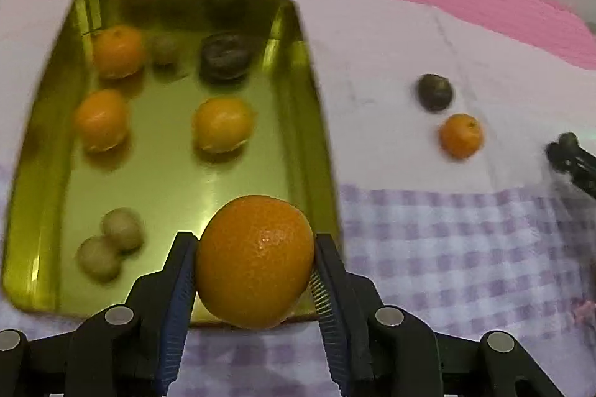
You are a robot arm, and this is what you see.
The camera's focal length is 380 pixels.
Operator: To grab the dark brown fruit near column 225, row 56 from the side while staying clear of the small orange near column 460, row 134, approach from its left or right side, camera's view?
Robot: left
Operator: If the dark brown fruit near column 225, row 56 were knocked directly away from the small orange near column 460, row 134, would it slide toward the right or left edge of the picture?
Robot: left
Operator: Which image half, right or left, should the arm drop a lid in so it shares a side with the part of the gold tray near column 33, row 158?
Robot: left
